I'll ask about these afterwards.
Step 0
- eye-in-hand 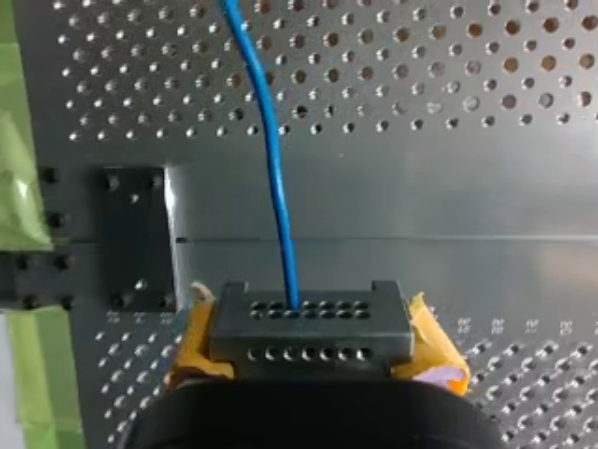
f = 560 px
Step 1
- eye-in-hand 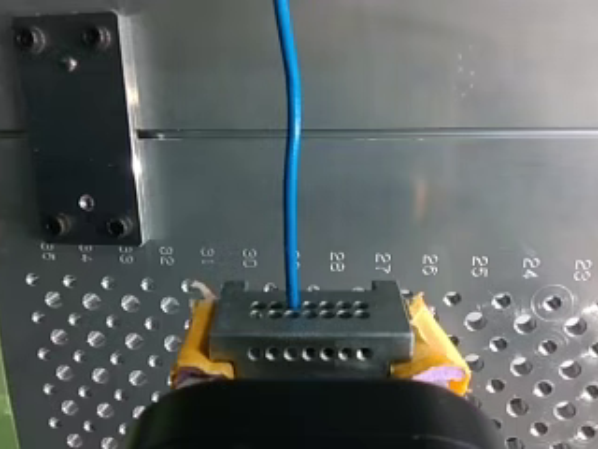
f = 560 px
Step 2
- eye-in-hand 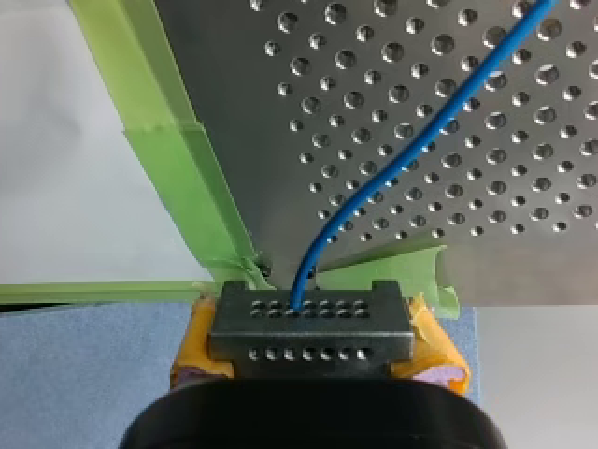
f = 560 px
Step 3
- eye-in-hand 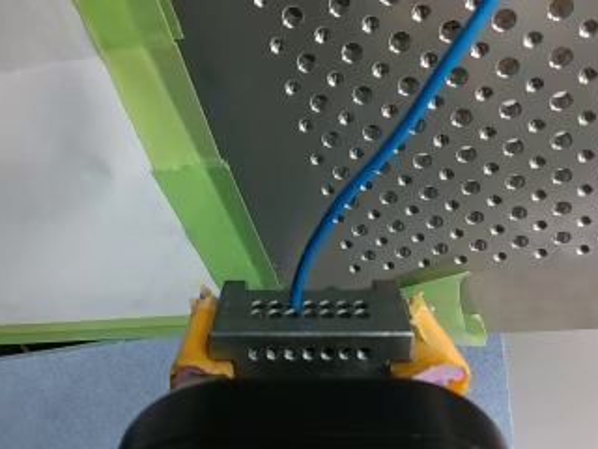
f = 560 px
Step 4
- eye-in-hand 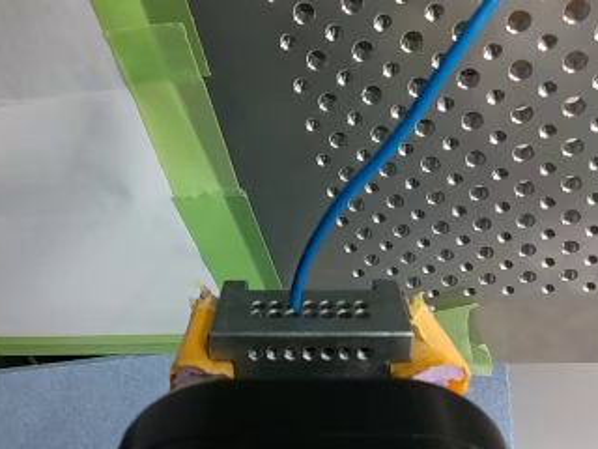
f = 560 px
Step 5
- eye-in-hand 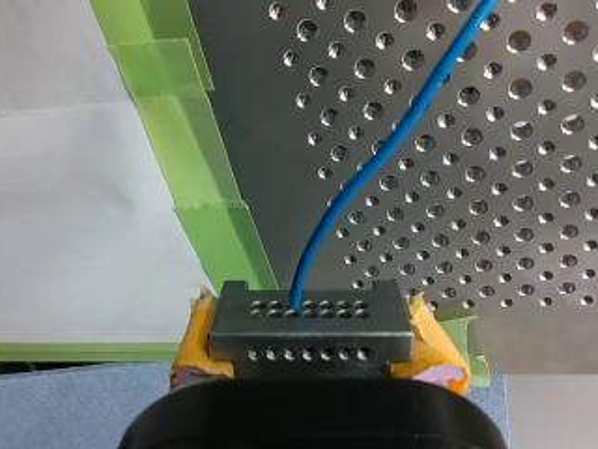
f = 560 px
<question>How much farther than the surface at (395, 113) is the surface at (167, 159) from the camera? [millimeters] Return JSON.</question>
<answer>{"result_mm": 45}</answer>
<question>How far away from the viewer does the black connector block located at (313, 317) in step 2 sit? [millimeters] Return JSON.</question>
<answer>{"result_mm": 115}</answer>
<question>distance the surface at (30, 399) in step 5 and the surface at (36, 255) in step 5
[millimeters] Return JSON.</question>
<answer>{"result_mm": 166}</answer>
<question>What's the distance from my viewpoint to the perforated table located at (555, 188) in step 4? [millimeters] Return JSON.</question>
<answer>{"result_mm": 265}</answer>
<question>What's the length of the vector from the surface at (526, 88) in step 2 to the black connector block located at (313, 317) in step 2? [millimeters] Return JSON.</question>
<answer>{"result_mm": 176}</answer>
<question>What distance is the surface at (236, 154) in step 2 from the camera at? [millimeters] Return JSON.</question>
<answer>{"result_mm": 297}</answer>
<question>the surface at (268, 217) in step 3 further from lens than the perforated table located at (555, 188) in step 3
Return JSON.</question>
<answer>{"result": true}</answer>
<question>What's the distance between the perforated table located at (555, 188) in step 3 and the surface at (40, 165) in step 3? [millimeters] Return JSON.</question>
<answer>{"result_mm": 277}</answer>
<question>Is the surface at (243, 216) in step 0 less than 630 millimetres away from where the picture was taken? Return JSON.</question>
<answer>{"result": true}</answer>
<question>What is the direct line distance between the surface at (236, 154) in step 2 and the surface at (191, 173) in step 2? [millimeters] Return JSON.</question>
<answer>{"result_mm": 32}</answer>
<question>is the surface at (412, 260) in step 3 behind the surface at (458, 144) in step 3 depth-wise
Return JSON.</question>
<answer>{"result": true}</answer>
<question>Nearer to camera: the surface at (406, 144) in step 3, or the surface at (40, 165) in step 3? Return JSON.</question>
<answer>{"result": "surface at (406, 144) in step 3"}</answer>
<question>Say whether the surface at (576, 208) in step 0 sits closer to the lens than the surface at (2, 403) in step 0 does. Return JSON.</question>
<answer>{"result": true}</answer>
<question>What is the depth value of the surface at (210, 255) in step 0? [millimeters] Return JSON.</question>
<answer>{"result_mm": 375}</answer>
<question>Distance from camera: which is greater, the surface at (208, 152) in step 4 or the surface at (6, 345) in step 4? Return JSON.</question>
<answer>{"result": "surface at (6, 345) in step 4"}</answer>
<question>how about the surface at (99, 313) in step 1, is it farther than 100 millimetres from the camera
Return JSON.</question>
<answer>{"result": true}</answer>
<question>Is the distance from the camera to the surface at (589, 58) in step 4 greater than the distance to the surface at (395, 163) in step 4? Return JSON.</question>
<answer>{"result": false}</answer>
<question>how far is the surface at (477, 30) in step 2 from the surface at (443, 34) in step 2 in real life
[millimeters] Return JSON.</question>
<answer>{"result_mm": 13}</answer>
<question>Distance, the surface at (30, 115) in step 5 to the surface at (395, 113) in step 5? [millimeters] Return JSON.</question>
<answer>{"result_mm": 191}</answer>
